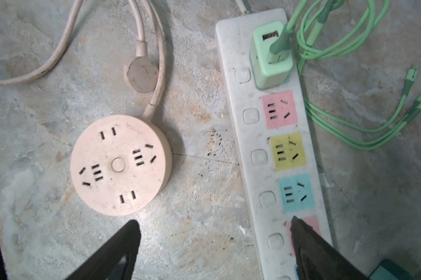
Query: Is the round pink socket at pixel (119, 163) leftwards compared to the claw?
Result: Yes.
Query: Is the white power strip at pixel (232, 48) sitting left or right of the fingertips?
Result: right
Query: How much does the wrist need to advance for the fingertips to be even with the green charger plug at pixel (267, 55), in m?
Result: 0.078
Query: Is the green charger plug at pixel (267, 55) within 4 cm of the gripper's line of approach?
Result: No.
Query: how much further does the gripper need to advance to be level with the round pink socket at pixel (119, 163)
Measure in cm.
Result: 8.6
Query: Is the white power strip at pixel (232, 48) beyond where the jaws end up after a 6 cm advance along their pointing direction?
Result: Yes.
